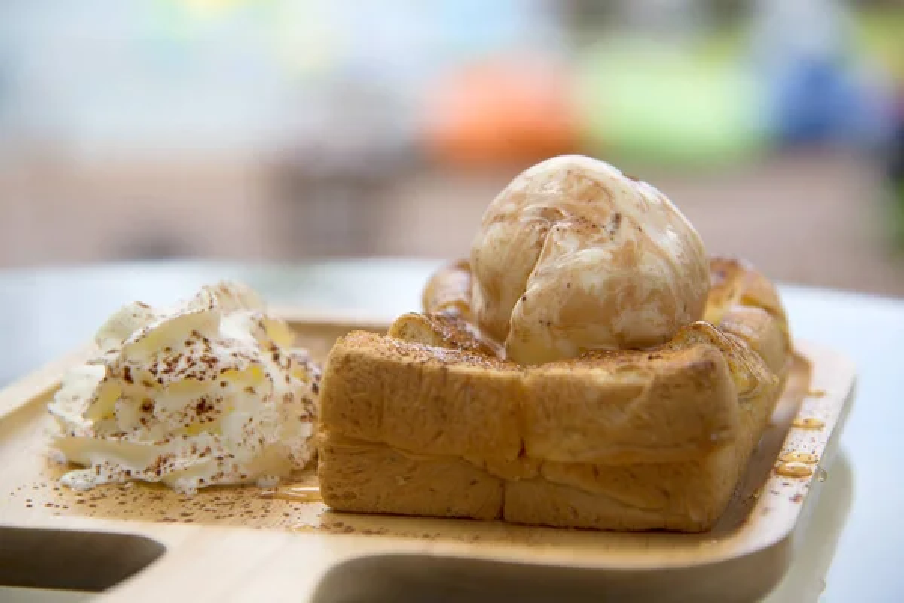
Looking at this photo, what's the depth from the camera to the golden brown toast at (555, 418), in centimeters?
The golden brown toast at (555, 418) has a depth from the camera of 46.8 cm.

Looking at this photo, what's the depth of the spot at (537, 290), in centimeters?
The spot at (537, 290) has a depth from the camera of 50.4 cm.

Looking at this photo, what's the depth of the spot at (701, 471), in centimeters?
The spot at (701, 471) has a depth from the camera of 46.3 cm.

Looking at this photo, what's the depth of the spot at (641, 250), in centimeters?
The spot at (641, 250) has a depth from the camera of 50.8 cm.

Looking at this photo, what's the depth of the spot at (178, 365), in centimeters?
The spot at (178, 365) has a depth from the camera of 52.5 cm.

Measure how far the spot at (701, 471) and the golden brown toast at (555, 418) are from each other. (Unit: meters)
From the spot at (701, 471) to the golden brown toast at (555, 418) it is 0.040 m.

